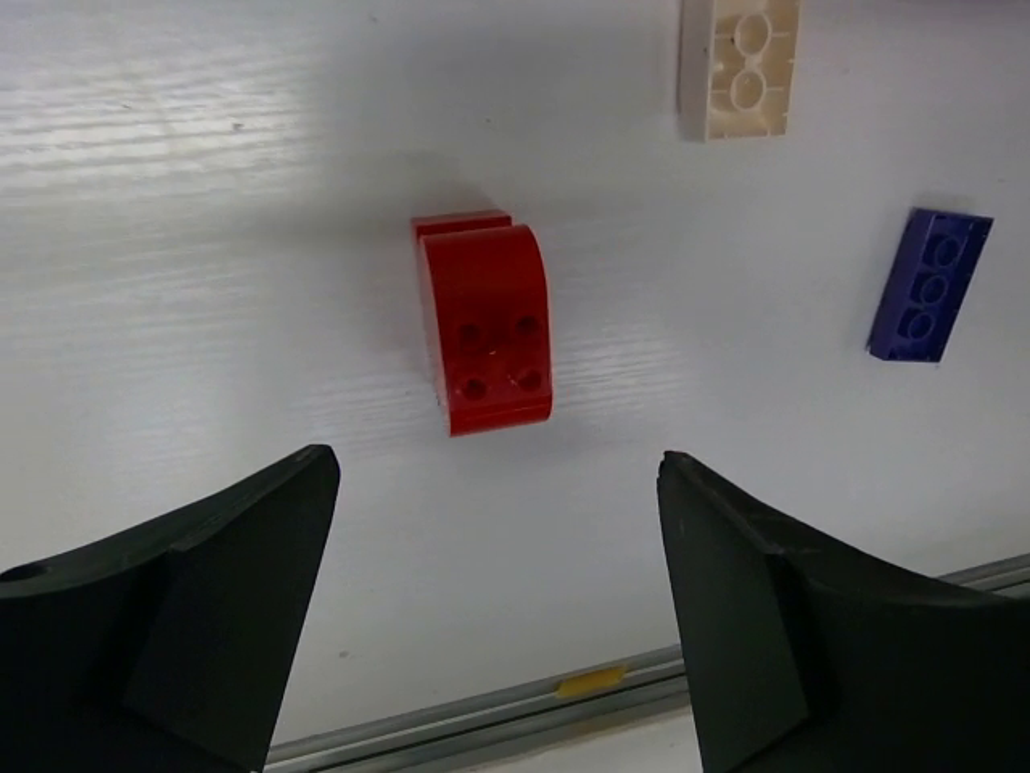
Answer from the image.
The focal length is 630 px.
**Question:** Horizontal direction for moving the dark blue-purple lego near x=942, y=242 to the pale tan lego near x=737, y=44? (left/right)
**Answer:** left

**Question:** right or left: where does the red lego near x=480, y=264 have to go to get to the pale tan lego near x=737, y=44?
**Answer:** right

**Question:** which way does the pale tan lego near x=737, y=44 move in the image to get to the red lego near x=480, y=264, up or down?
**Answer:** down

